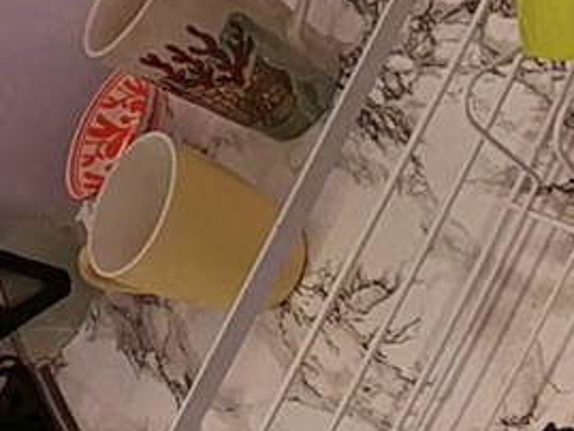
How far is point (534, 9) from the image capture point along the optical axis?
0.22 metres

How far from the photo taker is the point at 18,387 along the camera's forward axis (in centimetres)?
62.9

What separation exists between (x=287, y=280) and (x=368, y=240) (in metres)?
0.07

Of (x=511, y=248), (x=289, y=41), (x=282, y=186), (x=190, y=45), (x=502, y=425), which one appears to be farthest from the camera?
(x=282, y=186)

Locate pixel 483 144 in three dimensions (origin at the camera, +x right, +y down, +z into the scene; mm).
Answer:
(93, -33, 341)

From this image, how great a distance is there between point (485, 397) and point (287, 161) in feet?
0.71

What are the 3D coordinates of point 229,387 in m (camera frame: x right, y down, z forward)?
(-0.035, 0.101, 0.428)

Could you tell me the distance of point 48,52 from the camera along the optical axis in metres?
0.69

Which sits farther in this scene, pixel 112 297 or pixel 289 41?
pixel 112 297

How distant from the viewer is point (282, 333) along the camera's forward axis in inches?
16.15

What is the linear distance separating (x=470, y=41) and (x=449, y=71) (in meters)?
0.02

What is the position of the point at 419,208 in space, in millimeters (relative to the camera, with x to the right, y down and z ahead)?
(66, -3, 367)

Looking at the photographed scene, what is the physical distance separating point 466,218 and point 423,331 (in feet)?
0.19

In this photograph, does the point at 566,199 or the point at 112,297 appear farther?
the point at 112,297

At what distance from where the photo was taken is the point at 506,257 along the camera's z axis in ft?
1.04

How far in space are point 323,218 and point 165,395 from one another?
16.4 centimetres

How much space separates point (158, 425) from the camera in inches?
18.32

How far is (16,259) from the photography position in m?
0.41

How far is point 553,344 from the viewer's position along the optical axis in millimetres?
285

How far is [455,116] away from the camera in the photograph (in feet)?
1.21

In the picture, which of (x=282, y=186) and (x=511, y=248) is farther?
(x=282, y=186)

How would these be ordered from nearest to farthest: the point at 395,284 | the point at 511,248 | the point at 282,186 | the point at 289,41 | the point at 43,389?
1. the point at 511,248
2. the point at 395,284
3. the point at 289,41
4. the point at 282,186
5. the point at 43,389

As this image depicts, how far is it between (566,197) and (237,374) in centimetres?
21.8
